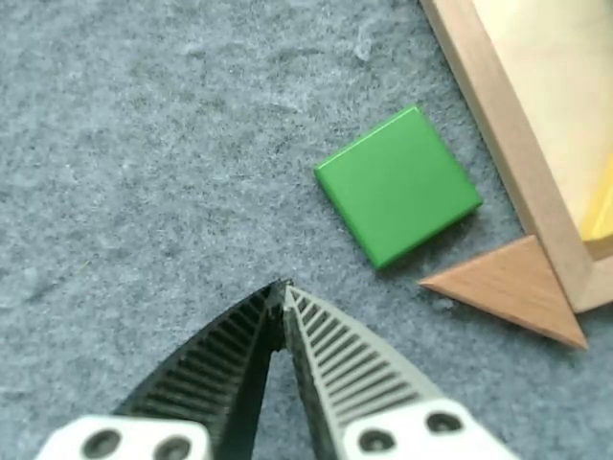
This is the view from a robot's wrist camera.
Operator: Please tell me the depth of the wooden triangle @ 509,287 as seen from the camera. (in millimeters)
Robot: 117 mm
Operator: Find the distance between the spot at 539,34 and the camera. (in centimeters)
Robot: 13 cm
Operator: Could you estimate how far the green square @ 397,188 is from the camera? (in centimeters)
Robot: 12 cm
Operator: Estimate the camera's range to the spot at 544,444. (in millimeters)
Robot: 124 mm
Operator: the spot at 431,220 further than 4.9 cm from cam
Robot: Yes
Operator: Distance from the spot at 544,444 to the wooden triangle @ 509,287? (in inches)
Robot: 2 in
